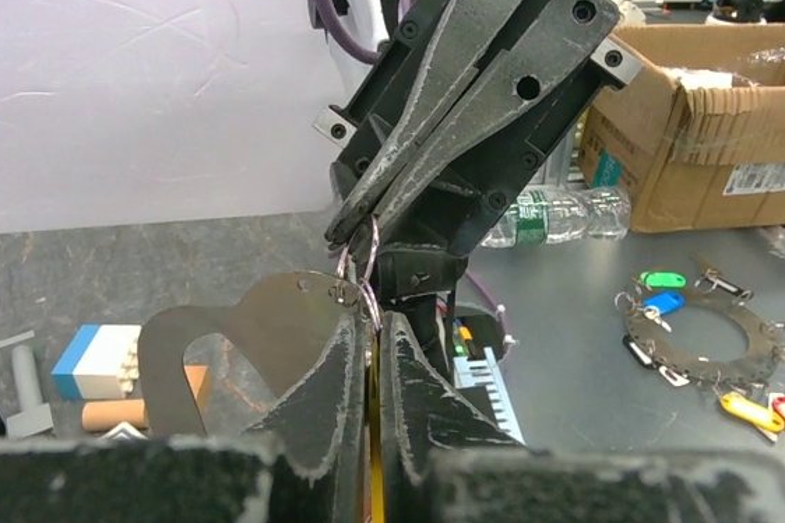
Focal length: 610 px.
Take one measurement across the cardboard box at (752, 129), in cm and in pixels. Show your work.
Actual span: about 25.3 cm
Opposite edges: (751, 26), (753, 226)
Span in pixels = sqrt((753 - 751)^2 + (226 - 26)^2) = 200 px
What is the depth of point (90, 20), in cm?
67.6
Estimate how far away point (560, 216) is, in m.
0.691
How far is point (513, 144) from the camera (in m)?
0.211
